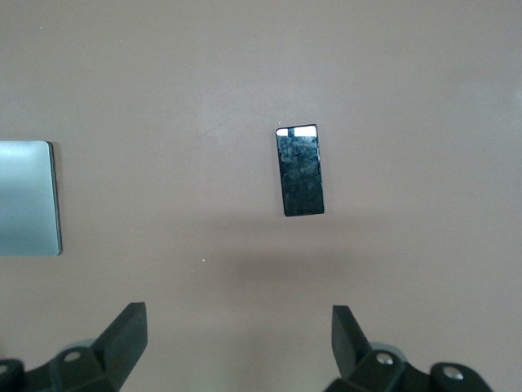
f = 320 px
> How far is it from the fingertips to the phone at (300, 170)? Measure in cm.
41.2
